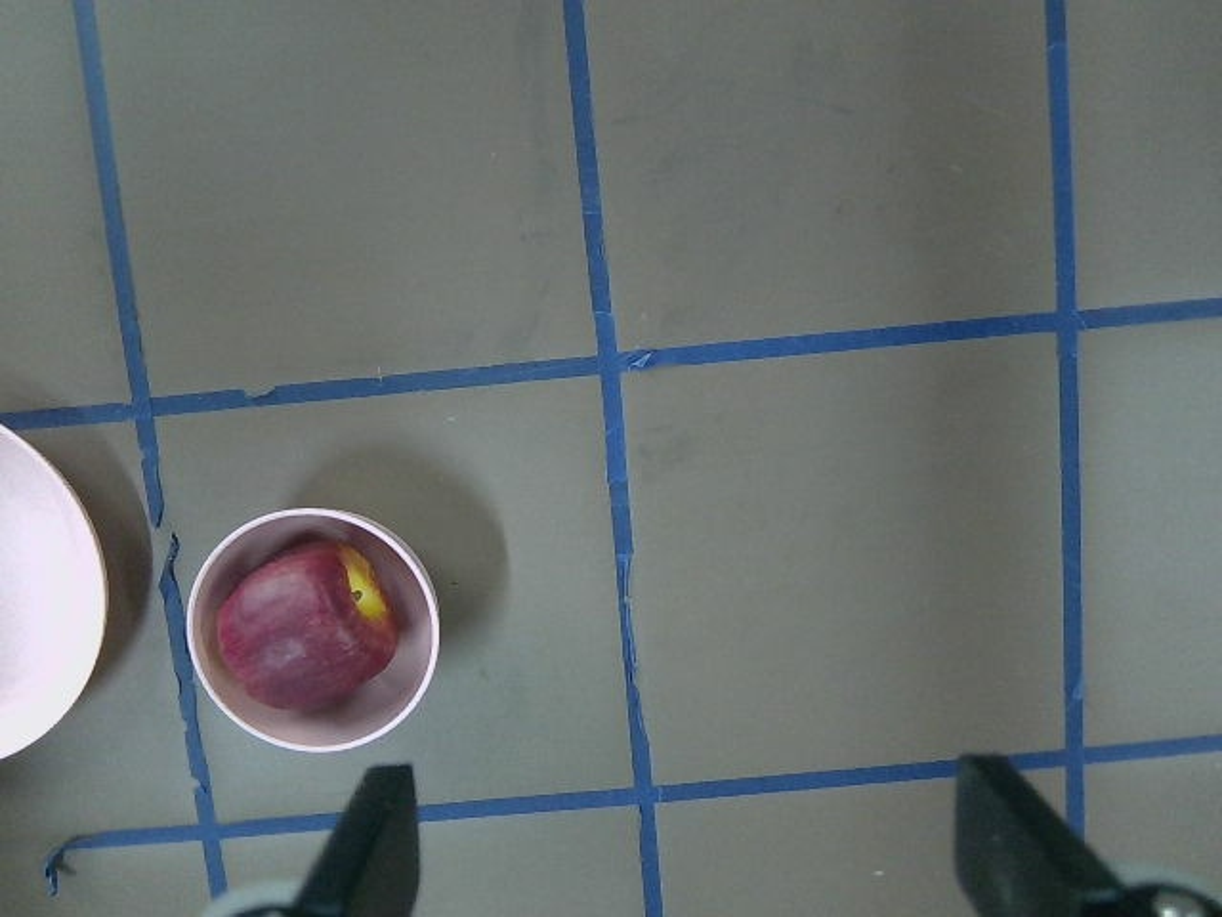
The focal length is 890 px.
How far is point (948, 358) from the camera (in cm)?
45.3
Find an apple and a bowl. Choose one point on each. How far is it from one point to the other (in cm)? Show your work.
Apple: at (308, 627), depth ≈ 40.6 cm
Bowl: at (422, 673), depth ≈ 43.9 cm
Difference across the image ≈ 5.4 cm
Depth difference = 43.9 - 40.6 = 3.3 cm
Total distance = sqrt(difference across the image^2 + depth difference^2) = sqrt(5.4^2 + 3.3^2) = 6.3 cm
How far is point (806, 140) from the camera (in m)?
0.438
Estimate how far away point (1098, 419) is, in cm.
45.7
